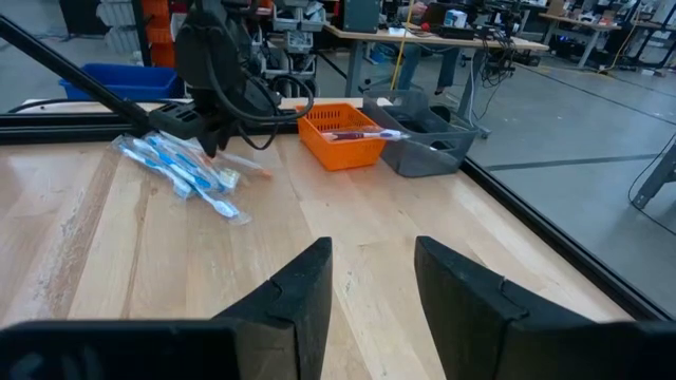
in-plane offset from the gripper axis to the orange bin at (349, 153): right 0.3 cm and down 7.5 cm
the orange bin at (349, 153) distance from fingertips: 42.4 cm
